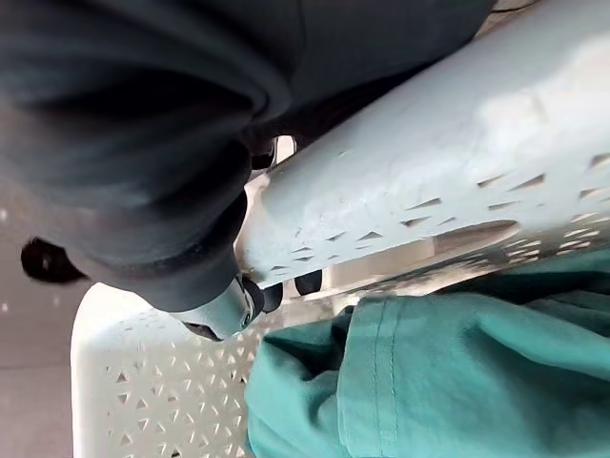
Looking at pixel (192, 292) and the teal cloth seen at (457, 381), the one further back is the teal cloth seen at (457, 381).
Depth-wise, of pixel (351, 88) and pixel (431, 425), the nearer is pixel (351, 88).
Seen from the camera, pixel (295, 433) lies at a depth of 139 millimetres.
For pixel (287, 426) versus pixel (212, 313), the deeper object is pixel (287, 426).
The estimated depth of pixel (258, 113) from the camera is 56 millimetres.
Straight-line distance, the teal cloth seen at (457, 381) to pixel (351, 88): 98 millimetres.
